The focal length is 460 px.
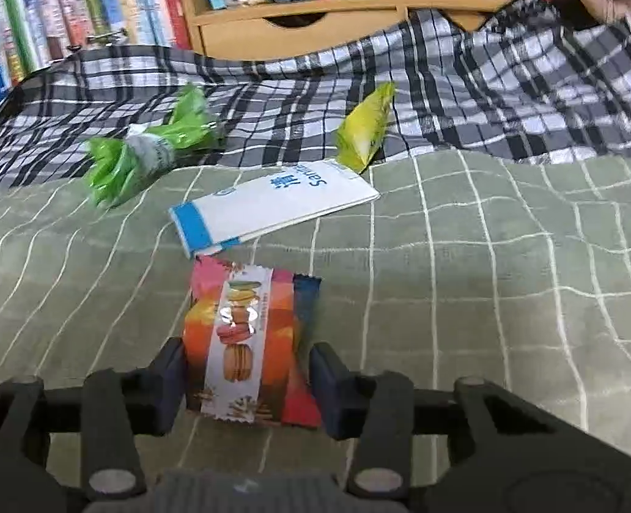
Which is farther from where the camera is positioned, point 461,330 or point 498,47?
point 498,47

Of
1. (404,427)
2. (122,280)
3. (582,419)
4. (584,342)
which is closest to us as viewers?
(404,427)

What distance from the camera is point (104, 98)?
524 mm

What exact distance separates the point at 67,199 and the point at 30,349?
0.495ft

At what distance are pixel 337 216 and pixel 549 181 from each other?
13.7cm

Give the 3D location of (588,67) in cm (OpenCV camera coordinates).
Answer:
(27.7, -17.9, 36.3)

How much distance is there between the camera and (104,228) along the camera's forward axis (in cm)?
26.5

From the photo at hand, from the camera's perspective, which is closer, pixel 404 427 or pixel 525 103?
pixel 404 427

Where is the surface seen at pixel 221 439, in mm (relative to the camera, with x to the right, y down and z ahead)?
(-33, 67, 155)

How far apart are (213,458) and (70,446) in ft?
0.195

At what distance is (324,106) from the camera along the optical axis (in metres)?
0.394

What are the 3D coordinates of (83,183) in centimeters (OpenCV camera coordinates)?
(-18.2, -5.8, 32.4)

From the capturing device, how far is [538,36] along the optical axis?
1.287ft

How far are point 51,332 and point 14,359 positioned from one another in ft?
0.080

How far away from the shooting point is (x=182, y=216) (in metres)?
0.247

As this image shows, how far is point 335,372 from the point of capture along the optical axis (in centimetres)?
10.4

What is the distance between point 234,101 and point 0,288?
0.290 meters

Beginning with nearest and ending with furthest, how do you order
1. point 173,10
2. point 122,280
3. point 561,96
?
point 122,280 → point 561,96 → point 173,10

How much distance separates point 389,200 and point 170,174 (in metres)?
0.156

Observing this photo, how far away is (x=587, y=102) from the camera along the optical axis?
0.333m

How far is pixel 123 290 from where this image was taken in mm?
222

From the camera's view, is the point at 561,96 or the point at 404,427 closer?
the point at 404,427

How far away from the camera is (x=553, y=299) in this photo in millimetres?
189
